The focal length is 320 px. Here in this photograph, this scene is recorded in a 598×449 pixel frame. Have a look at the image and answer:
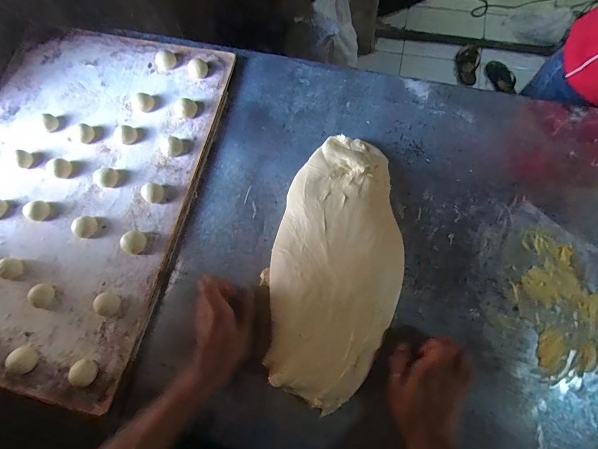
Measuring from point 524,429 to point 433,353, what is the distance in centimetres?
16.0

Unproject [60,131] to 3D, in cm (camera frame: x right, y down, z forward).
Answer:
(-41.4, -16.1, 54.8)

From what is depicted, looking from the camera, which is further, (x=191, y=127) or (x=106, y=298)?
(x=191, y=127)

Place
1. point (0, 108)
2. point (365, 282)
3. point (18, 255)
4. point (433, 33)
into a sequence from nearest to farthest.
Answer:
point (365, 282) < point (18, 255) < point (0, 108) < point (433, 33)

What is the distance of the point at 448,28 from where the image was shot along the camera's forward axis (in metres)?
1.780

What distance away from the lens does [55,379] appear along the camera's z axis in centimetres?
44.4

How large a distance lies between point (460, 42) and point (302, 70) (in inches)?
65.35

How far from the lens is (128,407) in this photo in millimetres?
431

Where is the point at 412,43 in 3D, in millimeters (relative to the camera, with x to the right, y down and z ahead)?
(652, -1041, 1812)

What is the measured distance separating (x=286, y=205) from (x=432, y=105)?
30.8 cm

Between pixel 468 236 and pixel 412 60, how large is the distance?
160.5 centimetres

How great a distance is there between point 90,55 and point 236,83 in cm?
28.5

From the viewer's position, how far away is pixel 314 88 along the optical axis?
568 mm

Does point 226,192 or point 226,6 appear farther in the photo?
point 226,6

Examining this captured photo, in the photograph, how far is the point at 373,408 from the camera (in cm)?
41.6

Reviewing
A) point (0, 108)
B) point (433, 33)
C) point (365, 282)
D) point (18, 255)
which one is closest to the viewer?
point (365, 282)

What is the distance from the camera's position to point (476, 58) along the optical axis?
1709mm

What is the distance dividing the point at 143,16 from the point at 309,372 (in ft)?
4.214

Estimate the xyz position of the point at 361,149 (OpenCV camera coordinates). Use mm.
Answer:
(99, -118, 499)

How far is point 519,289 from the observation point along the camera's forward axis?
445mm

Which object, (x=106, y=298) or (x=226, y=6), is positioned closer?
(x=106, y=298)

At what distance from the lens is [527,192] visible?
488mm

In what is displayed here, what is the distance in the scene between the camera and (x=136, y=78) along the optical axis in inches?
22.66
